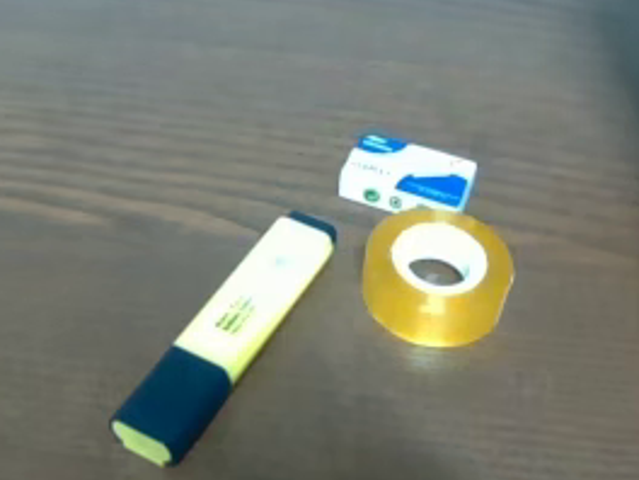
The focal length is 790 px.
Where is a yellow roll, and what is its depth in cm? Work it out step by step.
Pixel: (429, 313)
Edges: (363, 268), (510, 289)
Apparent size = sqrt((510 - 363)^2 + (289 - 268)^2) = 148 px
Actual size: about 5.4 cm
Distance = focal length * actual size / apparent size = 790 * 5.4 / 148 = 28.8 cm
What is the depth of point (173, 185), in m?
0.34
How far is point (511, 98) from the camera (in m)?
0.40
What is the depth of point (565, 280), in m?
0.32
